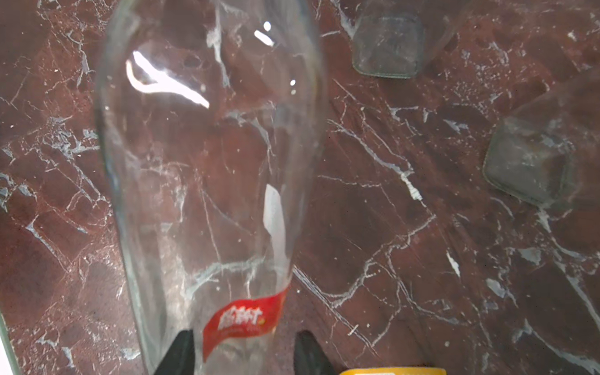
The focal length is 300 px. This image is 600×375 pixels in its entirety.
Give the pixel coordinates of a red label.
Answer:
(246, 318)

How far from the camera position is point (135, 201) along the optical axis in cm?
21.5

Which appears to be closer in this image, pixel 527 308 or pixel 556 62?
pixel 527 308

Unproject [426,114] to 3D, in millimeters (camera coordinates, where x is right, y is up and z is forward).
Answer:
(91, 52, 249)

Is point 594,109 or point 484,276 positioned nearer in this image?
point 484,276

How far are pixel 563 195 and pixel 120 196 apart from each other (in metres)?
0.317

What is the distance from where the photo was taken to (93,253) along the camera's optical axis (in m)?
0.206

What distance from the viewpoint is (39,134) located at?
0.216 m

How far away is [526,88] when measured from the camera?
0.851 feet

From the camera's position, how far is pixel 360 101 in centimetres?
24.6

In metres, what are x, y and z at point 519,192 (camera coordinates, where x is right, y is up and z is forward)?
(0.147, -0.003, 0.244)

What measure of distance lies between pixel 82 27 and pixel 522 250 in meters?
0.381

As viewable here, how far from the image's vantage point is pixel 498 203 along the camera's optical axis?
0.242 m

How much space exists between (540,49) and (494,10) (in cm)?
4.4

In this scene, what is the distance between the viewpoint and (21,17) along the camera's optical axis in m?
0.231

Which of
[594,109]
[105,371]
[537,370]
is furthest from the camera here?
[594,109]

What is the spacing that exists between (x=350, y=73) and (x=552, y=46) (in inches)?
5.93

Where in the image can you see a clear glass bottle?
(210, 144)

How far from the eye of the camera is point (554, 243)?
0.241 metres
